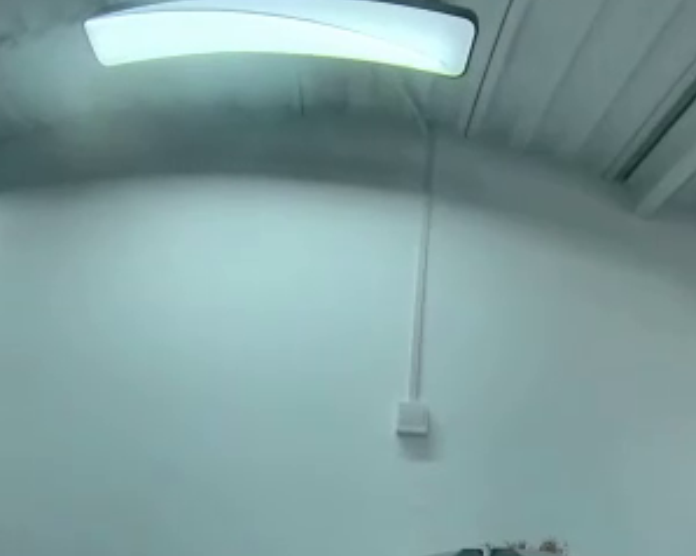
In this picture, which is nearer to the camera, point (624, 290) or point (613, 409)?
point (613, 409)

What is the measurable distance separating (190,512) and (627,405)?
1484mm

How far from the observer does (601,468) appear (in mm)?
811

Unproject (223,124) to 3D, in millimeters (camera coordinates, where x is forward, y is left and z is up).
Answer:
(1736, 598, 713)

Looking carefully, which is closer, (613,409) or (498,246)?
(613,409)

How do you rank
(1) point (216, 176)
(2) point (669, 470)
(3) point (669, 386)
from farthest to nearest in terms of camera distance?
(1) point (216, 176) → (3) point (669, 386) → (2) point (669, 470)

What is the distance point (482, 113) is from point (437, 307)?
37.48 inches

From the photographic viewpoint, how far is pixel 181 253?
1.360 m

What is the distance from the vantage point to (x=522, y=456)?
87.4 centimetres

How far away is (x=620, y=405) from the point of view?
36.00 inches

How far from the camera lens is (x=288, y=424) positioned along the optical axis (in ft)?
3.306

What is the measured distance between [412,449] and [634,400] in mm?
845

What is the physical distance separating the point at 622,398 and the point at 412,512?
0.853m

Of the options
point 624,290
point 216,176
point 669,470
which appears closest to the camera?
point 669,470

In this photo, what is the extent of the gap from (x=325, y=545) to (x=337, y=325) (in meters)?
0.659

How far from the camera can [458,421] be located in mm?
955

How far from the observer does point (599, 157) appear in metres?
1.478

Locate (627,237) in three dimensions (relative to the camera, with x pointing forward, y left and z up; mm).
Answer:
(1317, -1239, 269)

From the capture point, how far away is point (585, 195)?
145.1cm

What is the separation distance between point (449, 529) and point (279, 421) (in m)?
0.590

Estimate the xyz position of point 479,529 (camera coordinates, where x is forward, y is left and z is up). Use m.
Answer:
(0.780, -0.334, -0.709)

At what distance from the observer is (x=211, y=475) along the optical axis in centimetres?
95.4
